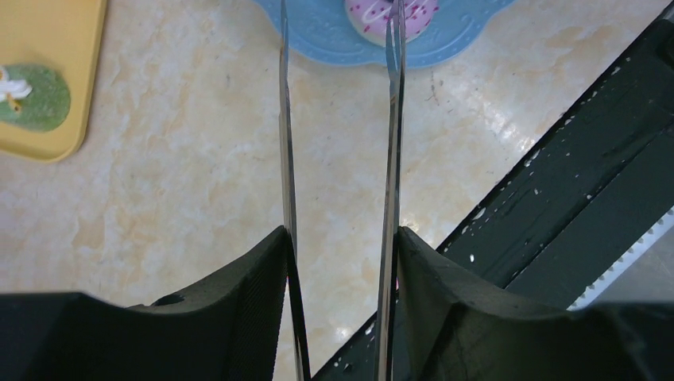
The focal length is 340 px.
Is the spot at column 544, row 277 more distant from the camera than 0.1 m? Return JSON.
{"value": true}
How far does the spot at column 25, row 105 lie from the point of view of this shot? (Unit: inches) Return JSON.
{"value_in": 10.4}
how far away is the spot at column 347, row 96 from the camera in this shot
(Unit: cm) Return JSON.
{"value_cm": 28.7}
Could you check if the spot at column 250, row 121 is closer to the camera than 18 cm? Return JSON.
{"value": false}
